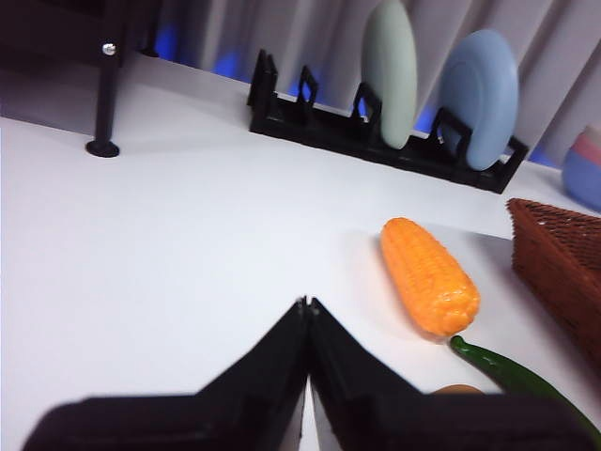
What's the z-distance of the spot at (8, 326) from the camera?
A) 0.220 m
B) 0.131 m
A)
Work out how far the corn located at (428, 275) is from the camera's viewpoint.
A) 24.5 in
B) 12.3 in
B)
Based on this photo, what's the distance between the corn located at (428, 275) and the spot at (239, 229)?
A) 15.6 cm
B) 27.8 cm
A)
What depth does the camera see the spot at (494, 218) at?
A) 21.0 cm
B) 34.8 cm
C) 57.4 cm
C)
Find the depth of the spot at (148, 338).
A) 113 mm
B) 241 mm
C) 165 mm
B)
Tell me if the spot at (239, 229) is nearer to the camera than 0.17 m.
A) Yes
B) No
B)
